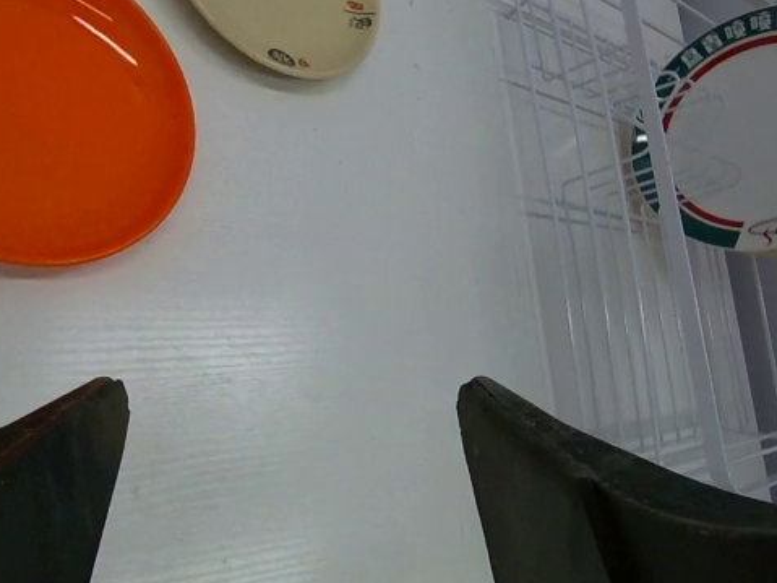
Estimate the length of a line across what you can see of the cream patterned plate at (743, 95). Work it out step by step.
Actual size ≈ 19.6 cm
Opposite edges: (743, 15), (743, 250)
Size in pixels = 250 - 15 = 235 px
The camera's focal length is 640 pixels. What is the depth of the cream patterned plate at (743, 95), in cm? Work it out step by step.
Distance = focal length · actual size / size in pixels = 640 · 19.6 / 235 = 53.4 cm
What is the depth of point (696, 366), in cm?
37.1
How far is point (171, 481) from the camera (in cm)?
28.7
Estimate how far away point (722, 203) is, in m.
0.533
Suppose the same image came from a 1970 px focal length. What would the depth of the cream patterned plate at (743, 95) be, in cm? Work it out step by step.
Distance = focal length · actual size / size in pixels = 1970 · 19.6 / 235 = 164.3 cm
